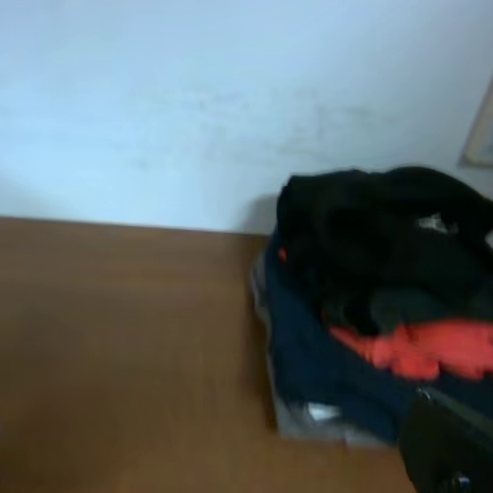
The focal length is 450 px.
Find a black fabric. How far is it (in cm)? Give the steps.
Location: (359, 245)
Endpoints: (287, 256), (488, 245)
Apparent span = sqrt((488 - 287)^2 + (256 - 245)^2) = 201 px
Physical span: about 17.9 cm
Depth = focal length * physical span / apparent span = 450 * 17.9 / 201 = 40.1 cm
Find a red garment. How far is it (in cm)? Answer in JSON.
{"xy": [448, 344], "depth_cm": 37.2}
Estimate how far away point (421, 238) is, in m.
0.375
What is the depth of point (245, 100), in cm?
54.6
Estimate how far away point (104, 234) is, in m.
0.631
